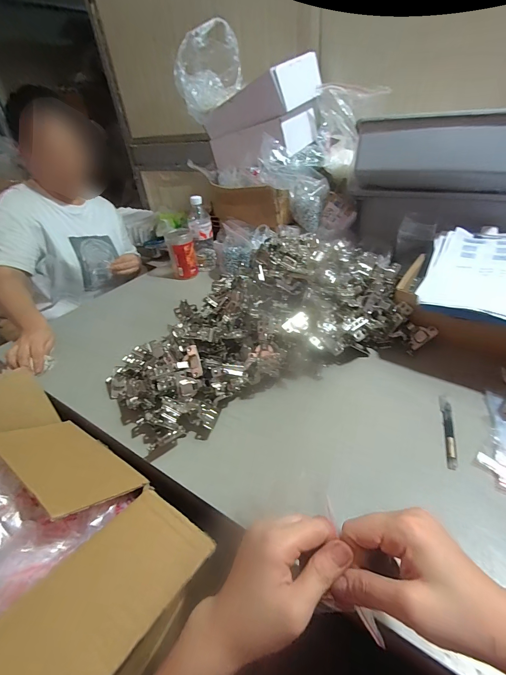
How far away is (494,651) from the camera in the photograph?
7.58 inches

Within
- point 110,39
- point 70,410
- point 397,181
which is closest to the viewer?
point 70,410

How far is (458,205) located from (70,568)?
0.916m

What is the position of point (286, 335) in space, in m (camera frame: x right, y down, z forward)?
(0.062, -0.004, 0.587)

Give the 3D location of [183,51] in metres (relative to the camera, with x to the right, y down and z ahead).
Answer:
(-0.184, -0.763, 0.838)

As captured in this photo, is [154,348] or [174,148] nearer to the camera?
[154,348]

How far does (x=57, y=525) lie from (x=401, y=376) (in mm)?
568

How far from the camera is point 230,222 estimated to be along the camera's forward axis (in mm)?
977

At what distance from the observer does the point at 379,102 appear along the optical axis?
0.835m

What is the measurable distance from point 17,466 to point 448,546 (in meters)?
0.671

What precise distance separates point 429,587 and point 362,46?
1.137 metres

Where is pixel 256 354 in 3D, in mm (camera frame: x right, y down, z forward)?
(6, 31, 579)

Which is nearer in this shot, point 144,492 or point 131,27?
point 144,492

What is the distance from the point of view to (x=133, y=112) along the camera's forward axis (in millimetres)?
1320

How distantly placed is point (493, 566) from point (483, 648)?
0.628ft

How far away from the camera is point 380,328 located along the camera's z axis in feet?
2.022

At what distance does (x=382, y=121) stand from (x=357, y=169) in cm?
10.7

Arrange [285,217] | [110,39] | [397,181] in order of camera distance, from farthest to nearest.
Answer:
[110,39] → [285,217] → [397,181]

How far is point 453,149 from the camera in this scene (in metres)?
0.645

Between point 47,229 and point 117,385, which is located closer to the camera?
point 117,385

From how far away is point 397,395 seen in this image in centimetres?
54.2

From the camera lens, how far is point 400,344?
0.624 meters

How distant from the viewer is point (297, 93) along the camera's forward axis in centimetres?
81.7
